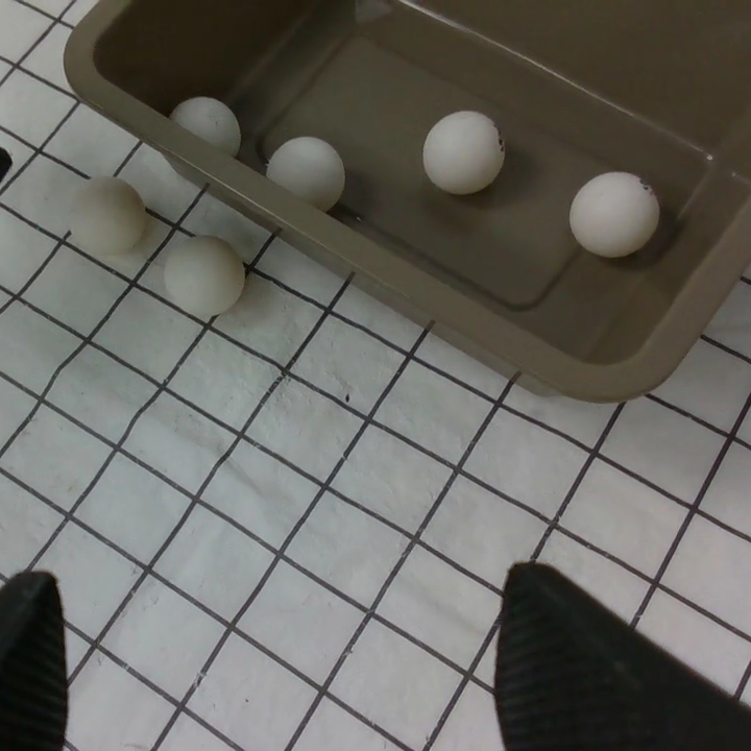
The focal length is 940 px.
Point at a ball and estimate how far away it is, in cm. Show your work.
Position in the image: (613, 210)
Opposite edges: (585, 185), (644, 244)
Size in pixels = √((644 - 585)² + (244 - 185)²) = 83 px
Physical size ≈ 4.0 cm
Distance from the camera = focal length × physical size / size in pixels = 940 × 4.0 / 83 = 45.3 cm
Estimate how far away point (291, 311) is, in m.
0.478
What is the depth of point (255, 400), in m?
0.461
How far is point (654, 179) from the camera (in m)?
0.488
